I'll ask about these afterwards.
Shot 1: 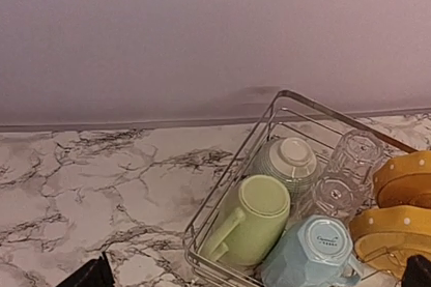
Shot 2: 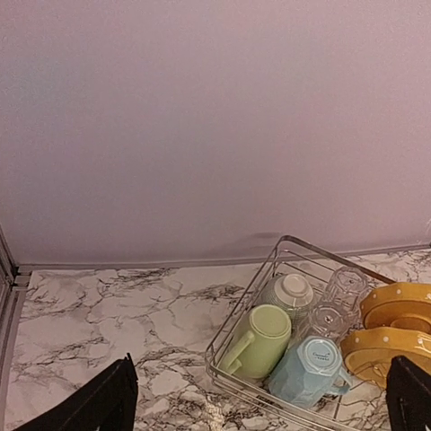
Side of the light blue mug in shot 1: right.
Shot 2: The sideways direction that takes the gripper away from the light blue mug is left.
